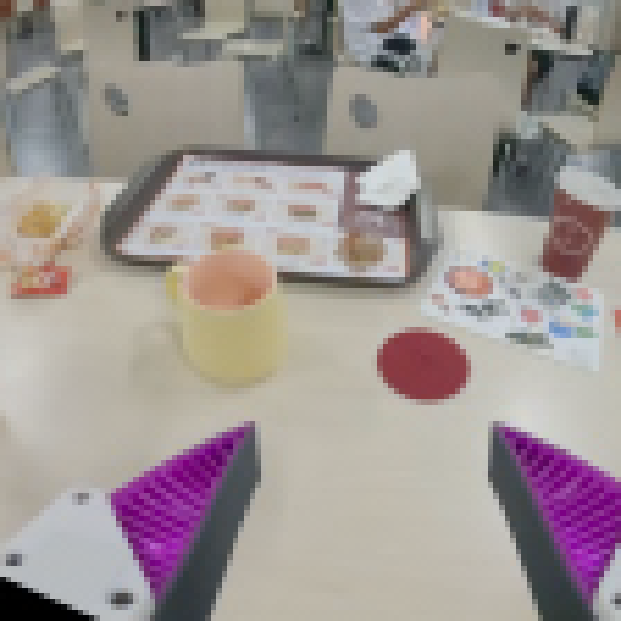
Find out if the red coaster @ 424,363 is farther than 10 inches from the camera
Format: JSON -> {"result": true}
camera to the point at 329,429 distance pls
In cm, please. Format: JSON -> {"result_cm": 40.8}
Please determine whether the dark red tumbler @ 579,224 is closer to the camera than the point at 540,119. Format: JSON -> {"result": true}
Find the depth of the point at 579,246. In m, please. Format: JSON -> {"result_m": 0.518}
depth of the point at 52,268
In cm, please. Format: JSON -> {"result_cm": 54.5}
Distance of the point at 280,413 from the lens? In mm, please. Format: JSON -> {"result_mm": 420}
